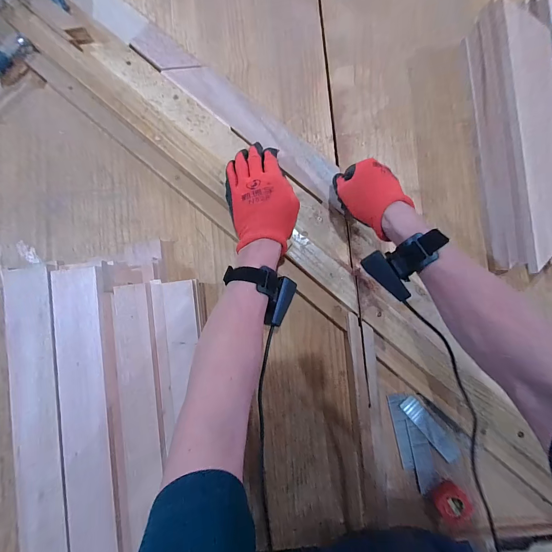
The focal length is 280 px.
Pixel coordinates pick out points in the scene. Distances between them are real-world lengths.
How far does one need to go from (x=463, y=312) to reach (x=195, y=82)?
1.730 ft

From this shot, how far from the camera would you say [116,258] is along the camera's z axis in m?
0.45

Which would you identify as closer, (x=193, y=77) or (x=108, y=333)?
(x=108, y=333)

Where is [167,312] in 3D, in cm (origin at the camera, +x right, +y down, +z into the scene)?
(-15.5, 5.2, 39.8)

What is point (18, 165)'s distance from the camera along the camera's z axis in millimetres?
487

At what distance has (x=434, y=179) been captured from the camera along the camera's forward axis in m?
0.47

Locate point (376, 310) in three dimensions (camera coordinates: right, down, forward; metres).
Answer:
(0.150, 0.051, 0.418)

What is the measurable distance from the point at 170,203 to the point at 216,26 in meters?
0.33

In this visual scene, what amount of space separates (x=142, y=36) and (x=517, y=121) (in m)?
0.61

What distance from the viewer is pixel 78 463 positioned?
0.36 metres

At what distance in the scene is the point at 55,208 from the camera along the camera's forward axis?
0.48m

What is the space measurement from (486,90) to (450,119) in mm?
56

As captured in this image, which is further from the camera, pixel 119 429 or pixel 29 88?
pixel 29 88

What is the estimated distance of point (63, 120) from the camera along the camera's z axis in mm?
487

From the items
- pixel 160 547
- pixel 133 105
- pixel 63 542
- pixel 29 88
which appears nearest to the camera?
pixel 160 547

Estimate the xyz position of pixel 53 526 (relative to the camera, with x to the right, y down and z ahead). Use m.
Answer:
(-0.283, 0.318, 0.356)

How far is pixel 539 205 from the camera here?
372 mm

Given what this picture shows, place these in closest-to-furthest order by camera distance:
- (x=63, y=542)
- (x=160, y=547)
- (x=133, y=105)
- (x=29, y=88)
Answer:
(x=160, y=547) < (x=63, y=542) < (x=133, y=105) < (x=29, y=88)

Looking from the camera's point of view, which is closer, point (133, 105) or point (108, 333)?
point (108, 333)

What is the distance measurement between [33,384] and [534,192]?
0.71m

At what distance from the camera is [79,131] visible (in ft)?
1.59

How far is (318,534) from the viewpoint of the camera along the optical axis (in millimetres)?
437

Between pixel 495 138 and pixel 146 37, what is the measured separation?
59.7 cm
